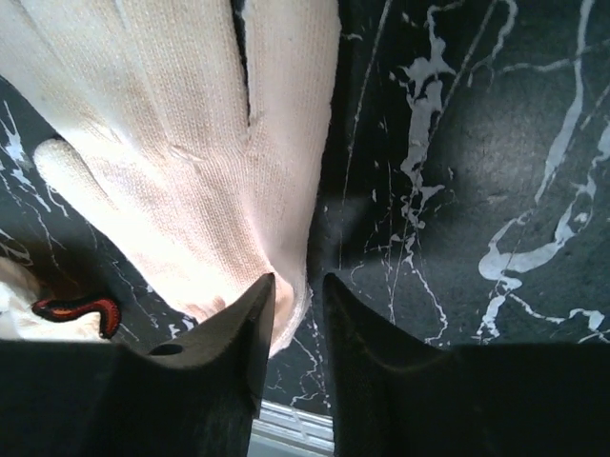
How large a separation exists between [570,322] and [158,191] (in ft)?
0.523

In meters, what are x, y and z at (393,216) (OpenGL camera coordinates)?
(0.030, 0.005, -0.128)

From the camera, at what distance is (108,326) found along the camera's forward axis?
0.244 meters

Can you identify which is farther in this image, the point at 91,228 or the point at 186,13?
the point at 91,228

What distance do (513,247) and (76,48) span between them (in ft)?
0.498

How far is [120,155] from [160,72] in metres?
0.044

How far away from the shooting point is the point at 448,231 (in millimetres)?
125

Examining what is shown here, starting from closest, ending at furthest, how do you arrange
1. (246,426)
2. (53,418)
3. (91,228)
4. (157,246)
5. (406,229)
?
(53,418)
(246,426)
(406,229)
(157,246)
(91,228)

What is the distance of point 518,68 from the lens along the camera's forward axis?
0.087m

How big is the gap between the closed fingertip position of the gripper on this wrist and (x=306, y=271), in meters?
0.013

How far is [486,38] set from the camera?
0.279 feet

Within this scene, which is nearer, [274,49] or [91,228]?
[274,49]

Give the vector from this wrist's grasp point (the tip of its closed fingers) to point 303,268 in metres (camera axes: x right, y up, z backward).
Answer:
(0.002, 0.005, -0.006)

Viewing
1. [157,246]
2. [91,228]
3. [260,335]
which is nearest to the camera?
[260,335]

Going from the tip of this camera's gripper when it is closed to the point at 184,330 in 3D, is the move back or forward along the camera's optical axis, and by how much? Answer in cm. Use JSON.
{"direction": "forward", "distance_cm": 9.6}

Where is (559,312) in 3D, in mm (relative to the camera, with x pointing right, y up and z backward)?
(92, -29, -134)

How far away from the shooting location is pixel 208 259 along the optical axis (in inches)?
6.08

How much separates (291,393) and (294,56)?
0.751ft

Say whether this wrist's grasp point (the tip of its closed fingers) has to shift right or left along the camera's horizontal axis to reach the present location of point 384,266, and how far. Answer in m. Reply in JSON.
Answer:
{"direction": "right", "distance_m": 0.033}

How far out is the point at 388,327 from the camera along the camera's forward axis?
0.296 ft

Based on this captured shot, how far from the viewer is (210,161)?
0.124m

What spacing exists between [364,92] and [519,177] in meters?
0.050

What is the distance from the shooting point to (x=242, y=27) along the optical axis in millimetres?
100

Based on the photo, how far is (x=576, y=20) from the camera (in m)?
0.078

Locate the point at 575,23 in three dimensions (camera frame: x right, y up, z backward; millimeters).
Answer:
(57, 44, -78)
